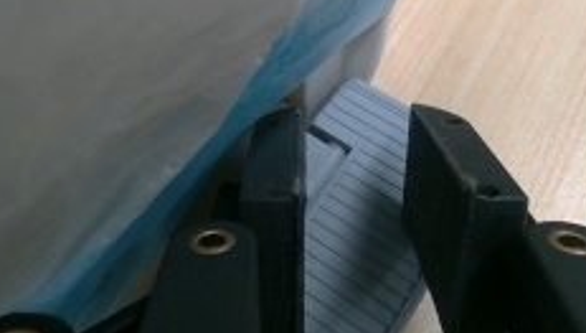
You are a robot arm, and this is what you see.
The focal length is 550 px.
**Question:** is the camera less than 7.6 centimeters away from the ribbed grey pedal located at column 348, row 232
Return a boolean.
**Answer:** false

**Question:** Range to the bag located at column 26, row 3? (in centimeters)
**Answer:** about 4.1 centimeters

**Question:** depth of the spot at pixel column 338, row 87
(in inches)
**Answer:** about 4.6 inches

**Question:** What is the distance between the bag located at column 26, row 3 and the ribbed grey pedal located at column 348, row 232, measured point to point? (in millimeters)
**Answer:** about 69 millimeters

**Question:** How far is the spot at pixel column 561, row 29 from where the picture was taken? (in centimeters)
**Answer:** about 14.6 centimeters

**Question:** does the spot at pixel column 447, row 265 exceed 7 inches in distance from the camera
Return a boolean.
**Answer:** false

